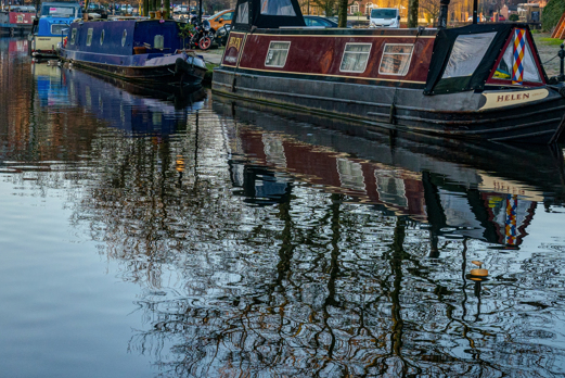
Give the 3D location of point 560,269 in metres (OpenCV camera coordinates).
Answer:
(2.68, 0.77, 9.69)

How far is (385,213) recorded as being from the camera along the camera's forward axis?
12.1m

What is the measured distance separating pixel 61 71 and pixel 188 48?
695cm

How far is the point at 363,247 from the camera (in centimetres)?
1030

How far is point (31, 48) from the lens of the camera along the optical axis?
4700 cm

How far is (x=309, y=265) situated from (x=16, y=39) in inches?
2631

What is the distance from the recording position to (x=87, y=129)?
65.3 feet

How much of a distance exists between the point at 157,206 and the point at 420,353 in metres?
5.77

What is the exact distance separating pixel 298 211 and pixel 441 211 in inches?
71.7

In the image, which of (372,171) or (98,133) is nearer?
(372,171)

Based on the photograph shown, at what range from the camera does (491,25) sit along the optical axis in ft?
61.7

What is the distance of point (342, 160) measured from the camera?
652 inches

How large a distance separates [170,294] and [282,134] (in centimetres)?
1189

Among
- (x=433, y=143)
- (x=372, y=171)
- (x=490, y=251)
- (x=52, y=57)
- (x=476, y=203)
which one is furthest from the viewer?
(x=52, y=57)

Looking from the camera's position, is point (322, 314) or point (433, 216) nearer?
point (322, 314)

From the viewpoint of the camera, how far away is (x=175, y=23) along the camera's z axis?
34.0 metres

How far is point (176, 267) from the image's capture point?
9.27 metres

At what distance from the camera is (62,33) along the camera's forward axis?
47.6 meters

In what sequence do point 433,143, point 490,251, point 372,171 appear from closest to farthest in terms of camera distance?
point 490,251, point 372,171, point 433,143

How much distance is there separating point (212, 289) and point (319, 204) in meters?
4.23

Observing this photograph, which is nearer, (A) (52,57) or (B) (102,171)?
(B) (102,171)

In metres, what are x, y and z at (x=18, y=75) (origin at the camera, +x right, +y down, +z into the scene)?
(-9.49, -4.07, 33.88)

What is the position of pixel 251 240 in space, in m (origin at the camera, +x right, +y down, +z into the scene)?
(-0.34, 0.55, 10.43)
